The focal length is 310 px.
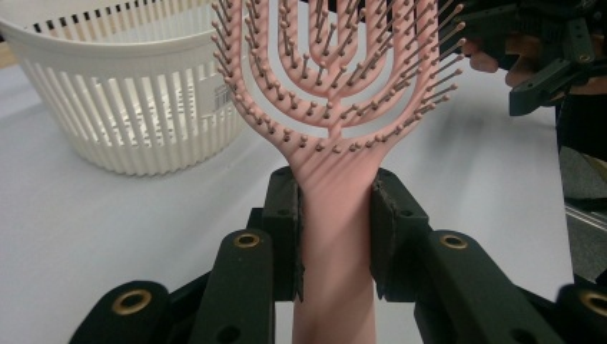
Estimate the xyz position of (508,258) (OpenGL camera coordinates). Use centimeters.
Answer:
(14.7, -6.2, -21.8)

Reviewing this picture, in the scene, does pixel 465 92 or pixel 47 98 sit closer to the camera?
pixel 47 98

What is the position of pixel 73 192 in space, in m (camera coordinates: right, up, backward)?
(-0.154, -0.014, -0.207)

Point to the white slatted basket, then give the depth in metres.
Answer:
(120,101), 0.175 metres

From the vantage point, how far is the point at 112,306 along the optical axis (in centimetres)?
5.4

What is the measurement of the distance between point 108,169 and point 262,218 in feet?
0.634

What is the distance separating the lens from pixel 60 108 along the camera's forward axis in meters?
0.184

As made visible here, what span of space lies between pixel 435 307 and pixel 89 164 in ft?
0.808

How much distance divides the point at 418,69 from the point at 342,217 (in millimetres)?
44

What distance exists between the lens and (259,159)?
0.254 m

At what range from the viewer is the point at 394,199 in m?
0.081

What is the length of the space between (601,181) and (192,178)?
1.838 meters

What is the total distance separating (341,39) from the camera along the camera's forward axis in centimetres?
8.0

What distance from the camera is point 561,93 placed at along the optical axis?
0.205 m

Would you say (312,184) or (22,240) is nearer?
(312,184)

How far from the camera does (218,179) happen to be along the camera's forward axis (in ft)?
0.763

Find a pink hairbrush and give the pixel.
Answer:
(337, 108)

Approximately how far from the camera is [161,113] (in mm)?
186

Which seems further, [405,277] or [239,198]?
[239,198]
